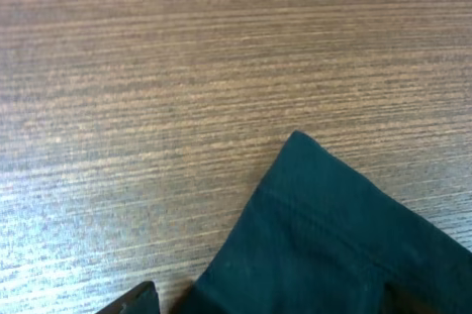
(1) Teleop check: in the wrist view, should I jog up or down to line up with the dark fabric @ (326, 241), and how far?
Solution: Looks like 0.003 m up.
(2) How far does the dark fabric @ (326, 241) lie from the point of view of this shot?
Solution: 0.115 m from the camera.
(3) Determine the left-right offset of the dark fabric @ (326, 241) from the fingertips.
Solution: 0.020 m right to line up with the dark fabric @ (326, 241).
